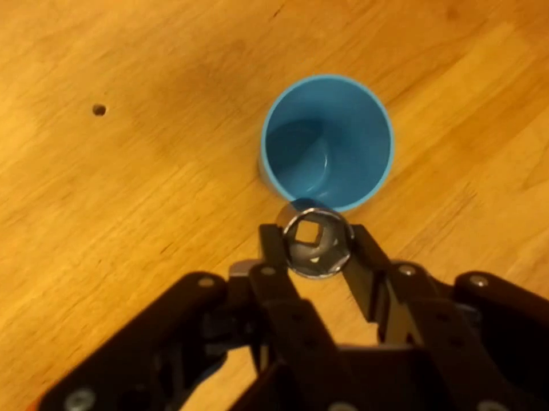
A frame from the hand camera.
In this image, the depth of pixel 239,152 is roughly 315 mm.
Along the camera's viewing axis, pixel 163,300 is 108 mm out.
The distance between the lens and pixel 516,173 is 352 mm.
